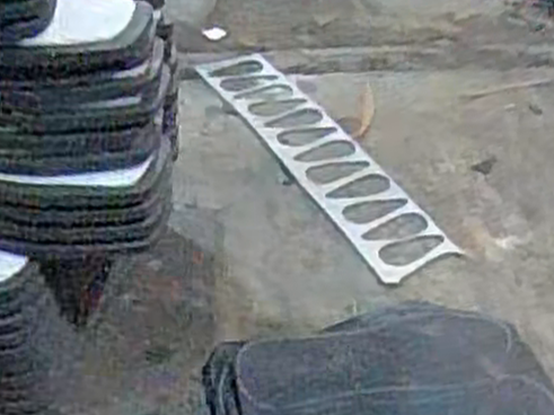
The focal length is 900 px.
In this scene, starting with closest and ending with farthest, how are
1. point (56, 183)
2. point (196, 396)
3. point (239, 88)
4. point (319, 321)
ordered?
point (56, 183) → point (196, 396) → point (319, 321) → point (239, 88)

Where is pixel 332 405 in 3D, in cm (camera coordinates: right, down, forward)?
(4.4, 15.6, 72.3)

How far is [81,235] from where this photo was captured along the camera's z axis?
2.082 ft

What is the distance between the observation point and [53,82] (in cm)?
59.4

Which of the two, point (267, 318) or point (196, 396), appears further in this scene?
point (267, 318)

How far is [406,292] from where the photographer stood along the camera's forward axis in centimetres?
84.1

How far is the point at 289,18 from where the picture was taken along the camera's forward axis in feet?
4.38

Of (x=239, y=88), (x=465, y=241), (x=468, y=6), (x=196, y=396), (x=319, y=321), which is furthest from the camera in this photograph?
(x=468, y=6)

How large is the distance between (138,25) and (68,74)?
2.23 inches

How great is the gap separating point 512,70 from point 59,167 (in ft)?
2.46

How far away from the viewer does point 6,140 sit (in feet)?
1.99

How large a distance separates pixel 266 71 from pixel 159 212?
1.576 feet

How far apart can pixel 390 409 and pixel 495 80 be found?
575 millimetres

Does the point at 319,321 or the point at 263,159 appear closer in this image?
the point at 319,321

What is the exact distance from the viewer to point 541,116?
108.8 centimetres

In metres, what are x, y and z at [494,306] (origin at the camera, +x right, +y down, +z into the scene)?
(0.199, 0.090, 0.822)

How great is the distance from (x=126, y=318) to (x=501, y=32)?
799mm

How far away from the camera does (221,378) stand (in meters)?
0.72

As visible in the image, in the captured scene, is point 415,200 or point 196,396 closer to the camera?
point 196,396

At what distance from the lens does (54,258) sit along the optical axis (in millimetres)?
643

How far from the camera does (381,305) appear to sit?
2.701ft

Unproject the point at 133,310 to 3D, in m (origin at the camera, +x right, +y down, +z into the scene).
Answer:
(-0.107, 0.077, 0.684)

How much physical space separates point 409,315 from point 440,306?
3.3cm
